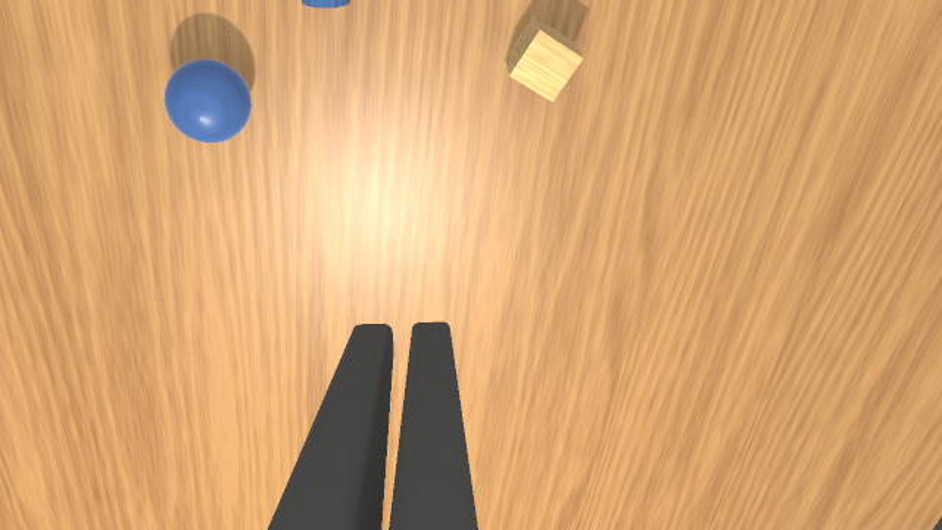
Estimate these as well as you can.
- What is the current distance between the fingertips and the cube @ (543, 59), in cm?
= 28.5
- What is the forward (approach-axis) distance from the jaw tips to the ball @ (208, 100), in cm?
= 26.2
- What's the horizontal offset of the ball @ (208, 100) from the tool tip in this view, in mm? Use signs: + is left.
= 112
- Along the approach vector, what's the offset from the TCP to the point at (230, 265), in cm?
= 30.6
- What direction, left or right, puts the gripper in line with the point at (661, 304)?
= right
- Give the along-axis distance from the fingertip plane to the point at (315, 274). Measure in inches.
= 12.1
